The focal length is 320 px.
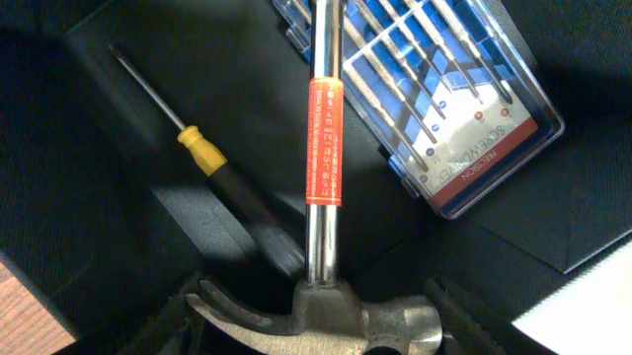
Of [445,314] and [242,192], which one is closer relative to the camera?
[445,314]

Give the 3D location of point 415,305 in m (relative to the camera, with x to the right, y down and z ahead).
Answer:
(0.026, 0.034, 0.085)

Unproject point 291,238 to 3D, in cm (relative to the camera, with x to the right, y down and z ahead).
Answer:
(-1.2, 2.7, 14.6)

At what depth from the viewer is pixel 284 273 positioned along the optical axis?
144 mm

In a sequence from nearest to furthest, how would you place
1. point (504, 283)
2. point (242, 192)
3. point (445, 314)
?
point (445, 314), point (504, 283), point (242, 192)

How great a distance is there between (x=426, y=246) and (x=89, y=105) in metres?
0.169

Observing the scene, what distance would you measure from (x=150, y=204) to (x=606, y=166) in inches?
7.37

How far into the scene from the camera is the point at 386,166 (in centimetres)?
15.9

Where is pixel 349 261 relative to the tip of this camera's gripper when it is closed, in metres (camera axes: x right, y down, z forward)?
(0.016, 0.009, 0.067)

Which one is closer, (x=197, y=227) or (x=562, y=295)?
(x=562, y=295)

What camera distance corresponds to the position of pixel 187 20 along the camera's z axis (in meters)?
0.147

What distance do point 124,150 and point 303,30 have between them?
10.1cm

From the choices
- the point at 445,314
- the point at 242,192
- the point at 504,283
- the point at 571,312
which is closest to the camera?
the point at 445,314

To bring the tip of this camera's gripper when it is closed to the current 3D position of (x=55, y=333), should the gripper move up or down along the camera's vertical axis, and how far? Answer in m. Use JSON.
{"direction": "down", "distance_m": 0.047}

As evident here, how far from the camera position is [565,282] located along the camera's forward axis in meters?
0.089

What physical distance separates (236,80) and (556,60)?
0.147 m

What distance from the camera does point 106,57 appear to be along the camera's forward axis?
5.79 inches

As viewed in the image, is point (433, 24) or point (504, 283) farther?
point (433, 24)

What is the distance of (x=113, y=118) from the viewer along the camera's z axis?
150 millimetres

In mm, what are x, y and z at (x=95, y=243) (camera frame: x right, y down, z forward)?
(-76, 22, 108)

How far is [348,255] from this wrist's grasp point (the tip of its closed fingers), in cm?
6.9

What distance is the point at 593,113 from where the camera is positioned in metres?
0.141

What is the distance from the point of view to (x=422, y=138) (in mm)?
154

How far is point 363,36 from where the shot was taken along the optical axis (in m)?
0.148

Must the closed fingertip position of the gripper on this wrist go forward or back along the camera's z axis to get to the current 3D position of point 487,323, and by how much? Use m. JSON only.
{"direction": "back", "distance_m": 0.030}

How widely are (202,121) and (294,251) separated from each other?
0.075 metres

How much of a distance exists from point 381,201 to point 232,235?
0.249 feet
